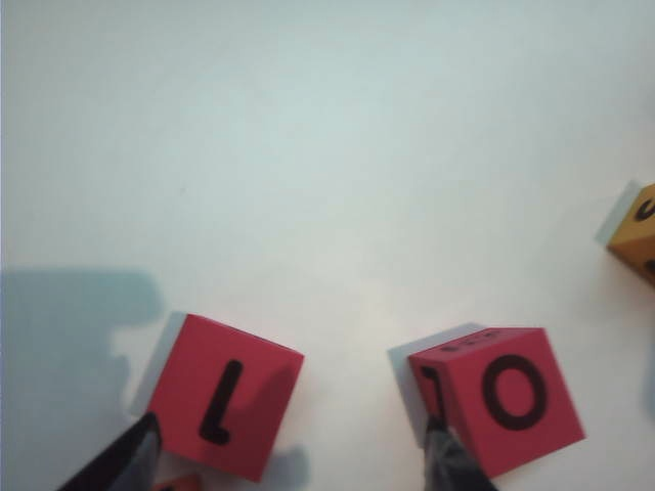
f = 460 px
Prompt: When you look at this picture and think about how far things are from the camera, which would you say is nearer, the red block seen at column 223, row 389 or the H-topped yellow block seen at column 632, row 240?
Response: the red block

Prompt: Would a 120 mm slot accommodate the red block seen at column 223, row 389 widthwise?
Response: yes

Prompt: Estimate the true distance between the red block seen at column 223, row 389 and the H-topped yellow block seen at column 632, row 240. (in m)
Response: 0.240 m

